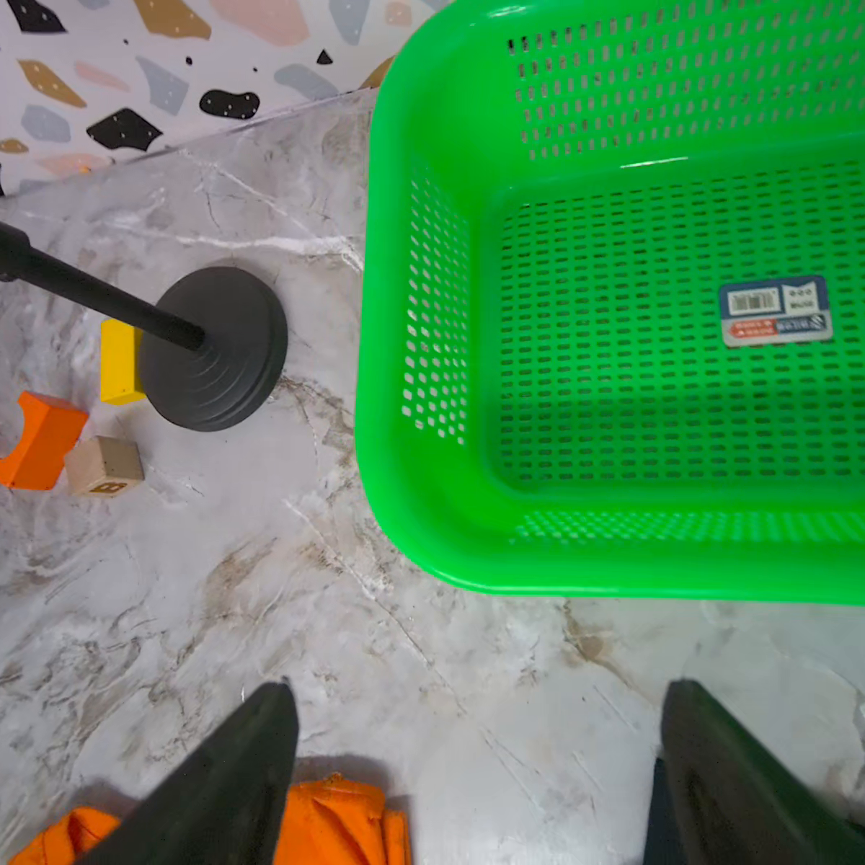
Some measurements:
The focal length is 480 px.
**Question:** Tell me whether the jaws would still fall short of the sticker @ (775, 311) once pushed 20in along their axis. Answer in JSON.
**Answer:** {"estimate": false}

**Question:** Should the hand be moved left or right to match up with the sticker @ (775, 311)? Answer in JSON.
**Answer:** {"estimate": "right"}

